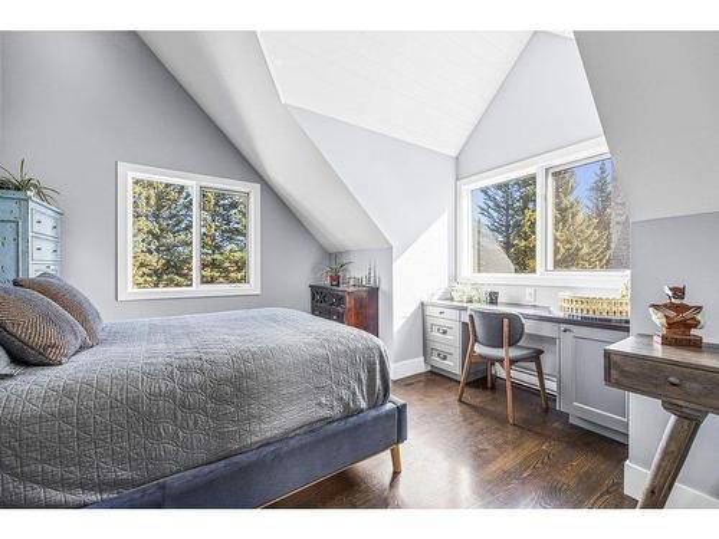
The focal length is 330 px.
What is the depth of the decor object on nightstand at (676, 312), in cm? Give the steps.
Endpoints: (676, 285), (676, 346)
Physical size ≈ 25.1 cm
Size in the image = 346 − 285 = 61 px
Distance = focal length × physical size / size in the image = 330 × 25.1 / 61 = 135.8 cm
